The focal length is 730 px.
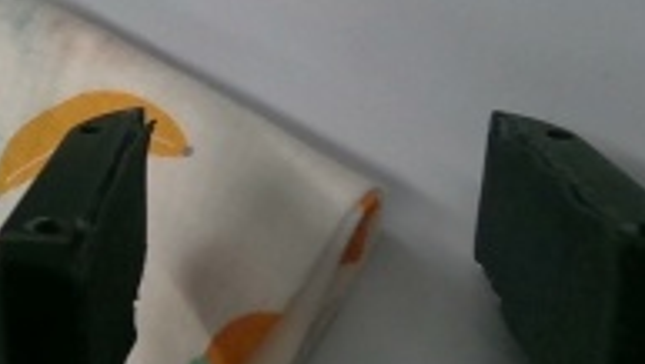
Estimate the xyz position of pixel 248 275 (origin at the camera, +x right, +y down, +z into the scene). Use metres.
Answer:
(-0.011, 0.014, 0.109)

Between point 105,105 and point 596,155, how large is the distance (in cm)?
8.5

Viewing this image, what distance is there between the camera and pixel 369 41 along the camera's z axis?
0.437 ft

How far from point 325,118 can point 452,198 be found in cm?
2.6

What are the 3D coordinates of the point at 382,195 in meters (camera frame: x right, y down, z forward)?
(0.009, 0.002, 0.122)

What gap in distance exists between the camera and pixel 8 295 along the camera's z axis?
0.209ft

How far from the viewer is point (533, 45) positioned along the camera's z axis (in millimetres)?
125

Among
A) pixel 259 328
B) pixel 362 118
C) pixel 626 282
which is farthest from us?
pixel 362 118

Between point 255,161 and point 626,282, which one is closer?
point 626,282

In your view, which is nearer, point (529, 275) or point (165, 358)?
point (529, 275)

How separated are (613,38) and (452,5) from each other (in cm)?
2.7

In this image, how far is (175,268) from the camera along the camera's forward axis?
11.4 centimetres

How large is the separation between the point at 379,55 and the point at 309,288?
0.047 m

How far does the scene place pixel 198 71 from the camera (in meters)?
0.141

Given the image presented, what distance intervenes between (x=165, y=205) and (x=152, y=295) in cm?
1.5

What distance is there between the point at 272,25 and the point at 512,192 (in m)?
0.068

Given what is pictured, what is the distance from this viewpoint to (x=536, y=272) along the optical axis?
0.279 ft

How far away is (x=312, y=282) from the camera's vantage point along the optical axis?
0.108 meters

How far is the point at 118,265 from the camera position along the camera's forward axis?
0.078 m

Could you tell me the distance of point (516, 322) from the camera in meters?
0.103

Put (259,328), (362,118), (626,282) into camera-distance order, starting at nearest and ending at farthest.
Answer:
(626,282), (259,328), (362,118)

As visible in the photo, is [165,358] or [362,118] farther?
[362,118]

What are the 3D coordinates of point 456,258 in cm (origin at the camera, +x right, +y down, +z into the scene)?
(2.0, 1.1, 11.6)
